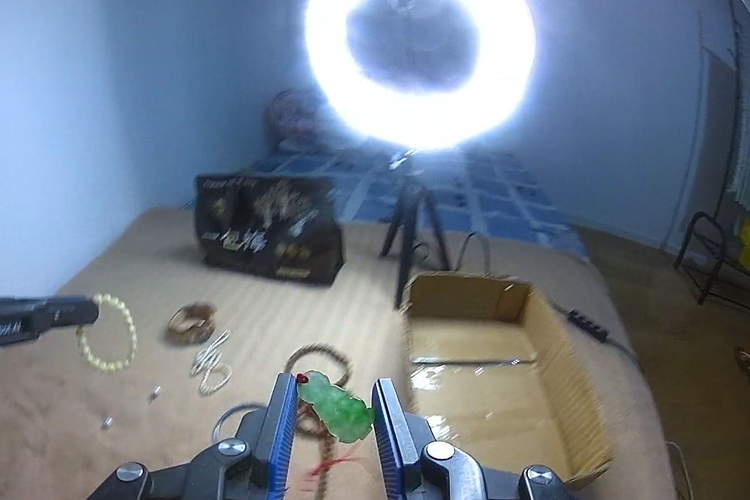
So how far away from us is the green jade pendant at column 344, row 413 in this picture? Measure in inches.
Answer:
approx. 4.5 in
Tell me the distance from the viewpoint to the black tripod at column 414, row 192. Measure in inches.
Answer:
approx. 16.3 in
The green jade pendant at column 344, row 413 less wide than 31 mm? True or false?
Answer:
true
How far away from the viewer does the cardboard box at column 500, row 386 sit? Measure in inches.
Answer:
approx. 12.7 in
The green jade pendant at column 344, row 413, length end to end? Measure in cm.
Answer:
approx. 2.9 cm
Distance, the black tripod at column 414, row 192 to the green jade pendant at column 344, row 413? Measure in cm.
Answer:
approx. 36.2 cm
